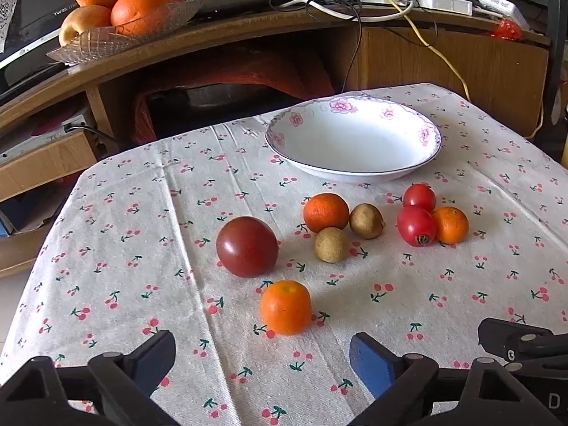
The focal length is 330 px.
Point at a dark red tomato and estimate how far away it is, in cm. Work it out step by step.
Pixel: (247, 246)
Endpoints: (233, 219), (261, 276)
Span in the image = √((261 - 233)² + (276 - 219)²) = 64 px
Actual span ≈ 4.1 cm
Depth = focal length × actual span / span in the image = 330 × 4.1 / 64 = 21.1 cm
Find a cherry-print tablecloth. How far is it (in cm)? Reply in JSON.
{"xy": [173, 227], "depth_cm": 27.9}
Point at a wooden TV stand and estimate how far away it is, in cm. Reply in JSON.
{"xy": [217, 42], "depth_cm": 37.2}
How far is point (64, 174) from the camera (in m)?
0.406
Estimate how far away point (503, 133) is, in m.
0.321
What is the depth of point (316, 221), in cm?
23.3
